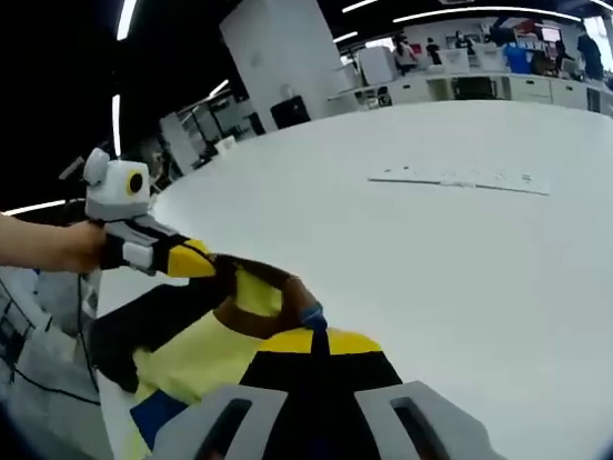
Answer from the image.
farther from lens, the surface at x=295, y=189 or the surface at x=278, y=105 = surface at x=278, y=105
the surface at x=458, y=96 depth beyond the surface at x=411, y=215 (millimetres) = 1865
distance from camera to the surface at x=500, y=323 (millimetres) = 121
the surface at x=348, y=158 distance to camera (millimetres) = 494
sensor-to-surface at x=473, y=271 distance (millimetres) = 168
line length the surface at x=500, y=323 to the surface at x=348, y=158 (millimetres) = 441
